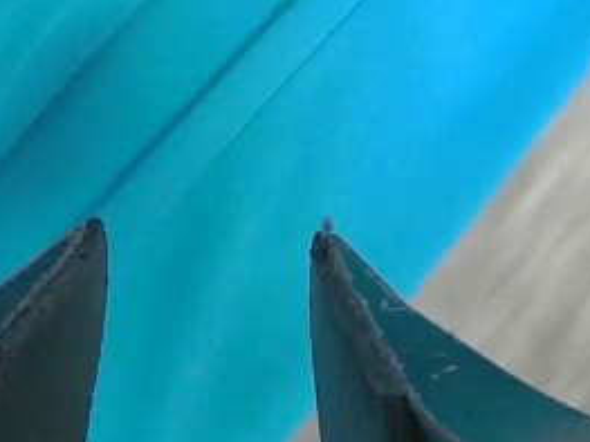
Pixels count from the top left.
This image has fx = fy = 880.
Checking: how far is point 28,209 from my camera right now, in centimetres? 25.9cm.
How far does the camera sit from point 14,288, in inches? 4.4in.
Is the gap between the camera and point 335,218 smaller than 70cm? Yes.
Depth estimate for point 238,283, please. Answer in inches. 11.2in.
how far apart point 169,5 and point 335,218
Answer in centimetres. 8.9cm.
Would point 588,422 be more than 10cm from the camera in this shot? No.
